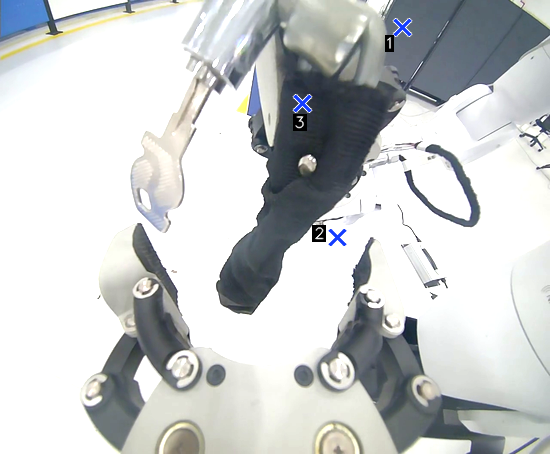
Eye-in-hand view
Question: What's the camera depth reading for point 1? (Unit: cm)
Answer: 265.0

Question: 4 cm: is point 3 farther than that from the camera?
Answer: Yep.

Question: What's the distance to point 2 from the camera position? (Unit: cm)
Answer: 42.6

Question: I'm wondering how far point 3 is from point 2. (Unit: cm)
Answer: 39.4

